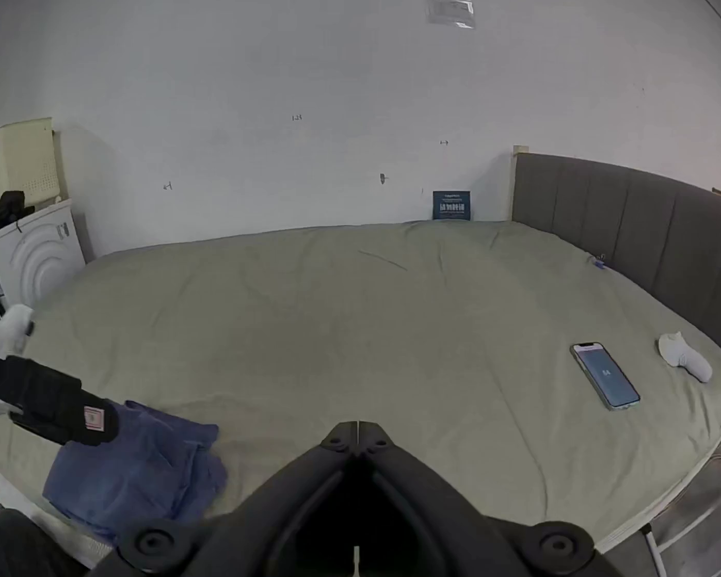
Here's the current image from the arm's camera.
Query: is the surface at [568, 223] behind the surface at [485, 122] depth-wise
Return a boolean.
Result: false
Query: Is the surface at [405, 140] nearer to the point the photo was taken from than the surface at [140, 364]? Return a boolean.
Result: false
Query: Of the surface at [553, 477] and the surface at [329, 396], which one is farther from the camera?
Result: the surface at [329, 396]
Query: Depth estimate for the surface at [429, 290], please. Roughly is fine.
Result: 60 centimeters
Query: What's the 3D distance the surface at [553, 477] to the surface at [568, 223]? Roughly is fine.
Result: 82 centimeters
